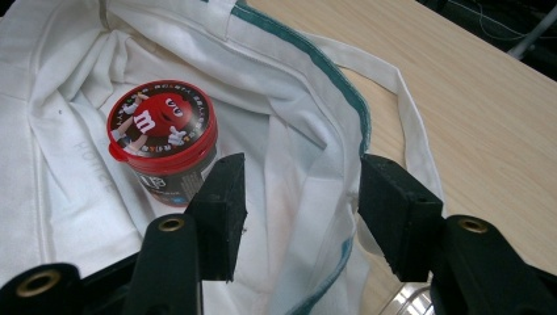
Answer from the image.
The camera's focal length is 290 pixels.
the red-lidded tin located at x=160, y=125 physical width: 3 in
